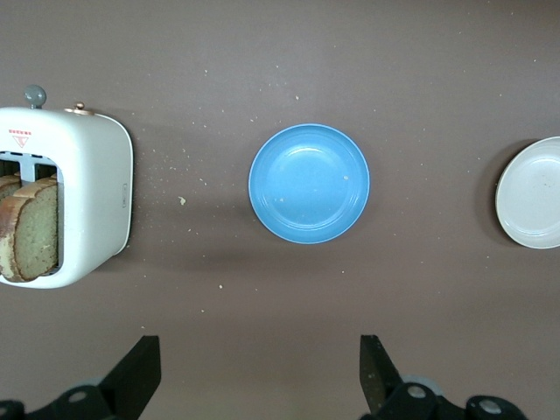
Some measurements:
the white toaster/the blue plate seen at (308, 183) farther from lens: blue plate
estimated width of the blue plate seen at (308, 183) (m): 0.202
